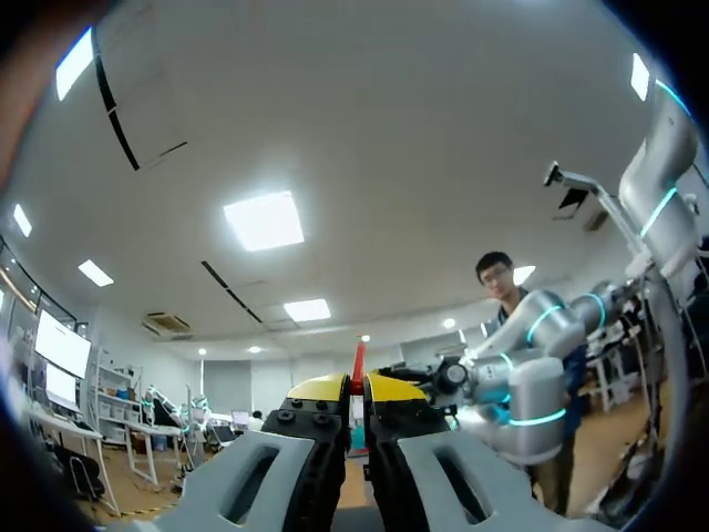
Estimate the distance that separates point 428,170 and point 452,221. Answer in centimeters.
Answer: A string stretched from point 428,170 to point 452,221 would measure 75.3 cm.
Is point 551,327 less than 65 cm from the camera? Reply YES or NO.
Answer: YES
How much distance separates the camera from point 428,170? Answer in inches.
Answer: From the lens, point 428,170 is about 66.9 in away.
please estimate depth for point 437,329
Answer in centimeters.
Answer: In camera coordinates, point 437,329 has a depth of 499.3 cm.
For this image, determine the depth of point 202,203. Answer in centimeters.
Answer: The distance between the lens and point 202,203 is 153.7 cm.
